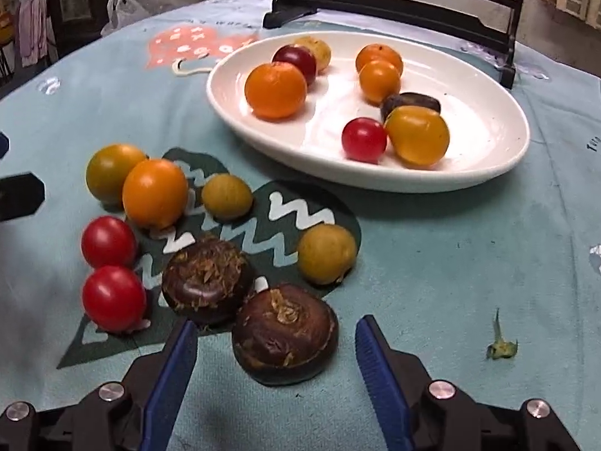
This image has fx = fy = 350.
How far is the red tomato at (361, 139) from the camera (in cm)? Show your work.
Physical size ≈ 2.8 cm
Endpoints: (341, 136), (387, 143)
Size in pixels = √((387 - 341)² + (143 - 136)²) = 47 px
Depth = focal length · physical size / size in pixels = 350 · 2.8 / 47 = 20.9 cm
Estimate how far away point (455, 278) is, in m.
0.159
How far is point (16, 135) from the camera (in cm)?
28.2
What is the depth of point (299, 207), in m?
0.192
